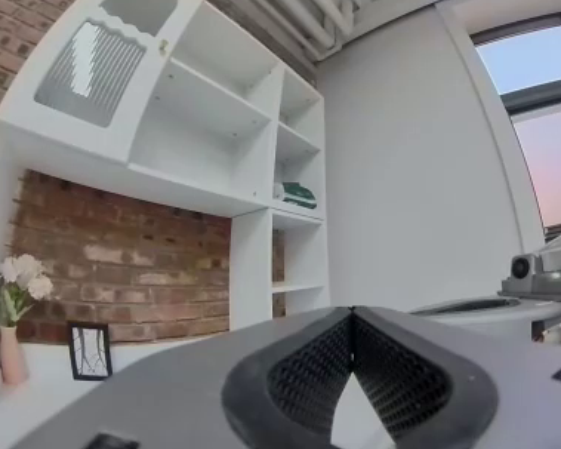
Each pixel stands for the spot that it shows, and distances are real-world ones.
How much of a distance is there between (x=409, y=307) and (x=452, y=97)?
120.3 cm

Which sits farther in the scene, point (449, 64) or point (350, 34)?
point (350, 34)

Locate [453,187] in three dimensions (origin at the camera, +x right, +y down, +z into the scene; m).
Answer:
(0.828, -0.163, 0.857)

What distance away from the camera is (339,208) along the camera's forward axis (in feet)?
4.391

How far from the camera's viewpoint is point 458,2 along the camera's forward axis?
803mm

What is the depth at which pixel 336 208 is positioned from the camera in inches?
53.31

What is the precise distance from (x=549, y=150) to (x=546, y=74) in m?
0.646

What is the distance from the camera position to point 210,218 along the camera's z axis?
102.2 cm

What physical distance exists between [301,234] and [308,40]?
1.539 meters

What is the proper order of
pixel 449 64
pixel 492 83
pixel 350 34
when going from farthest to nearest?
pixel 350 34 → pixel 449 64 → pixel 492 83

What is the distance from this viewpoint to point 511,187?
2.121ft

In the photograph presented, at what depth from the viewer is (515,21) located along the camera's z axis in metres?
0.673

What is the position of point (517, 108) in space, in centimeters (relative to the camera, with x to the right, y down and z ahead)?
(145.8, -71.6, 77.2)

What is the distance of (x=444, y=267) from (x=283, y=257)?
811 millimetres

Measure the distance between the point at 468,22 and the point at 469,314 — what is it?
2.228 metres

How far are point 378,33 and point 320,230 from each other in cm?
175.0

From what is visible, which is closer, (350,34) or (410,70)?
(410,70)

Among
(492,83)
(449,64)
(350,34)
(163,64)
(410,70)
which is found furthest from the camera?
(350,34)

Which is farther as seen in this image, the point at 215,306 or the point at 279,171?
the point at 279,171

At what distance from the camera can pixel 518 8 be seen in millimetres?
560

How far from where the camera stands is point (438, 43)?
0.947 meters

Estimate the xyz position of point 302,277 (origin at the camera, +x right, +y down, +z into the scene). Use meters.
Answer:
(0.096, 0.248, 1.048)

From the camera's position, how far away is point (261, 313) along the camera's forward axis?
2.468 ft
